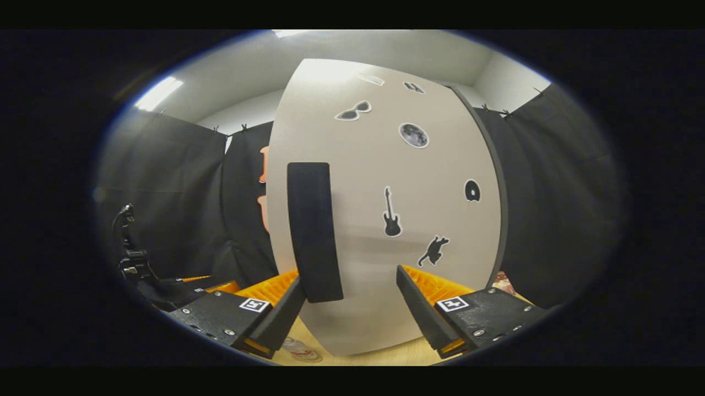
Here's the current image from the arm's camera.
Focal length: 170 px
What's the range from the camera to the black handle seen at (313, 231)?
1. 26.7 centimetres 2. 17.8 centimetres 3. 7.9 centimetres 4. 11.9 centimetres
4
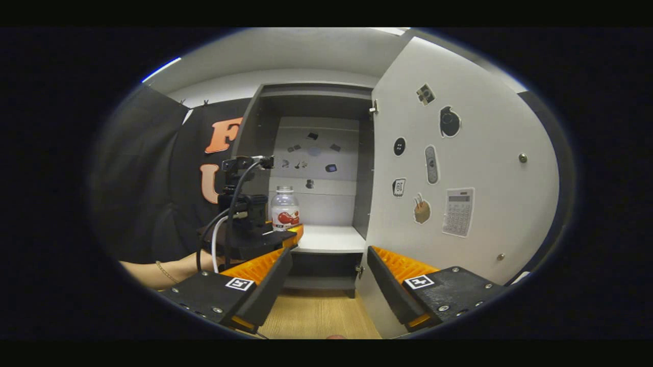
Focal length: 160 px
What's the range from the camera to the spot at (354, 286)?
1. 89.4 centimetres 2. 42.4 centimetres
2
